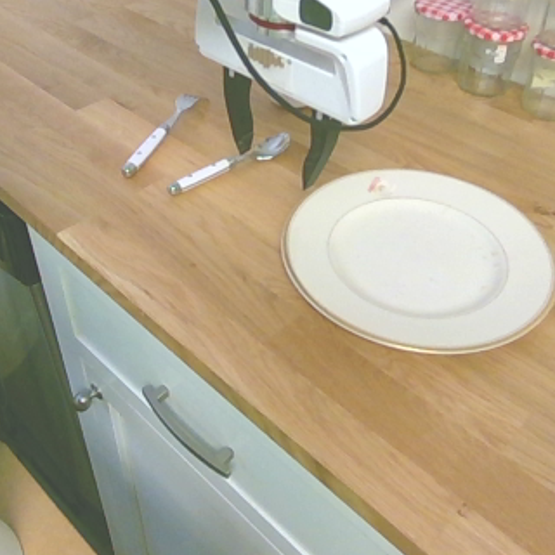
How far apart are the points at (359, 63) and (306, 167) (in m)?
0.138
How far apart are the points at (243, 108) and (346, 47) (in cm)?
16.5
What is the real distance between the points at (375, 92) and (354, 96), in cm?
2.1
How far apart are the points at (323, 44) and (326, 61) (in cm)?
2.1
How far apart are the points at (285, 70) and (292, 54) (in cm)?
1.8
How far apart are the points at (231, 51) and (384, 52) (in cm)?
15.0
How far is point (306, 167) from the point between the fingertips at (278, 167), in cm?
5.2
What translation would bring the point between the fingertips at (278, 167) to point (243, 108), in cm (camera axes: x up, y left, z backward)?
5.6, 3.4, 1.9
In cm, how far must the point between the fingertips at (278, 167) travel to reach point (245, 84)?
9.0
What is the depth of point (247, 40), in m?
0.608
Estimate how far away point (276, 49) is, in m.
0.588
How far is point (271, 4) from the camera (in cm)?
53.7
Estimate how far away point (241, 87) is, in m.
0.652
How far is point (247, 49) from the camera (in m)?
0.613
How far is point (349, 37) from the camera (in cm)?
52.8
